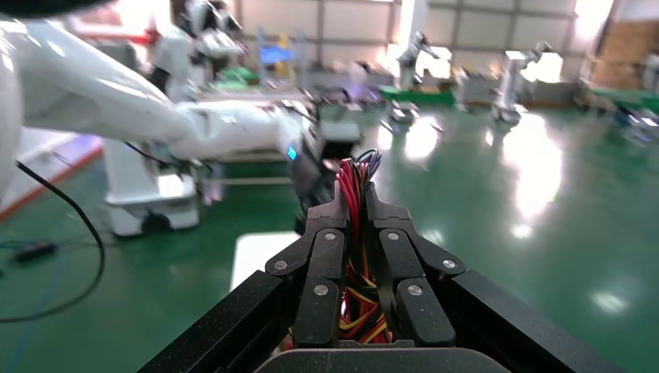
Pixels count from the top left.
Need depth of point (194, 245) from the camera. Answer in a sentence. The camera sees point (194, 245) at a depth of 2.7 metres.
Which of these is closer to the viewer: point (511, 291) or point (534, 155)? Answer in a sentence. In the comparison between point (511, 291) and point (534, 155), the closer to the camera is point (511, 291).
Where along the depth axis is point (468, 60), counting from the camera? Answer in a sentence. Point (468, 60) is at a depth of 6.6 metres.
From this vantage point, how far off is point (124, 227)? Answer in a sentence. Relative to the camera, point (124, 227) sits at a depth of 2.7 metres.
Point (534, 155) is how far from point (124, 227)? Answer in a sentence. Taking depth into account, point (124, 227) and point (534, 155) are 5.0 metres apart.
